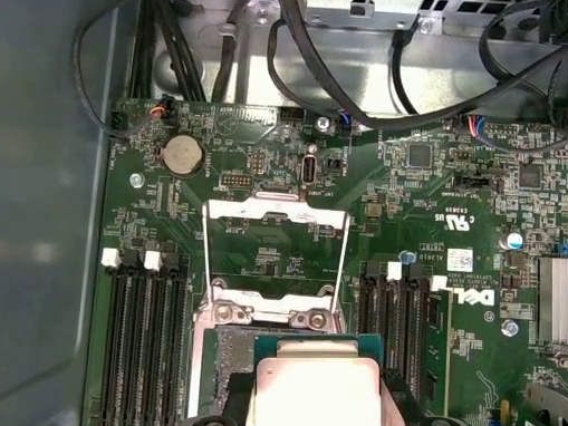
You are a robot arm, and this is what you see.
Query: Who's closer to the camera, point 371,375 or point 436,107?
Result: Point 371,375
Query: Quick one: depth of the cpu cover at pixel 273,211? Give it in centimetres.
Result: 22.8 cm
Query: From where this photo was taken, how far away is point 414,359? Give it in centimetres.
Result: 21.7 cm
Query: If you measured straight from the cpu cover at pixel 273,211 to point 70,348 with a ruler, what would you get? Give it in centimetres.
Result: 11.7 cm
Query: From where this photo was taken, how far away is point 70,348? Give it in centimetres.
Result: 21.1 cm
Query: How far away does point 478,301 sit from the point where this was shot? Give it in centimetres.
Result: 22.2 cm
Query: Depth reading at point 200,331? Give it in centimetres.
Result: 22.1 cm
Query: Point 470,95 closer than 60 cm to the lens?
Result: Yep
